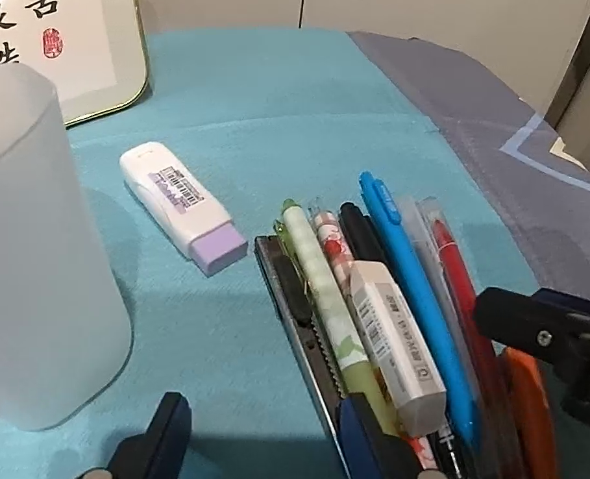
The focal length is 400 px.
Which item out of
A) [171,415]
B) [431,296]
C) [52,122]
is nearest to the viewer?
[52,122]

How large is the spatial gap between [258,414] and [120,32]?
0.23 m

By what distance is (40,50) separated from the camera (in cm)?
18.9

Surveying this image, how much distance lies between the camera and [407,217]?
7.46 inches

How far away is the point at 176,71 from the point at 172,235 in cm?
17.6

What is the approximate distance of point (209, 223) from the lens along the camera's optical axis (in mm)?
156

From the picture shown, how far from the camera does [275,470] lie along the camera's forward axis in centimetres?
10.9

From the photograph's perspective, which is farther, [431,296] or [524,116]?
[524,116]

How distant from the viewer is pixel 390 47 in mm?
362

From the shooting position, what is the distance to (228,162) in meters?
0.20

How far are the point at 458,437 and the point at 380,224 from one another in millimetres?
98

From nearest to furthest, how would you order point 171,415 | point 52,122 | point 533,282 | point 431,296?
point 52,122 < point 171,415 < point 431,296 < point 533,282

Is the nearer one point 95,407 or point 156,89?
point 95,407

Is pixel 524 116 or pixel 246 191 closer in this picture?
pixel 246 191

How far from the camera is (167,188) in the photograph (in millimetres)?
163

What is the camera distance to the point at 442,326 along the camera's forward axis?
142mm

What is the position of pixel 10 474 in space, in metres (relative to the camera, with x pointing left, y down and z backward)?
(0.097, 0.076, -0.091)

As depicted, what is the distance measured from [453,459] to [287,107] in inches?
8.52

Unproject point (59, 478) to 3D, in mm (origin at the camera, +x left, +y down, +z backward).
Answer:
(77, 75, -95)

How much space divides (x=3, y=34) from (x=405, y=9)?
53.9 centimetres

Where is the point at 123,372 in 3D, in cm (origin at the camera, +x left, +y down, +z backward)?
(6.0, 4.5, -12.5)

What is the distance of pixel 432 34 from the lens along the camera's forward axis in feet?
1.84

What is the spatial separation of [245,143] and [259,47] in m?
0.15
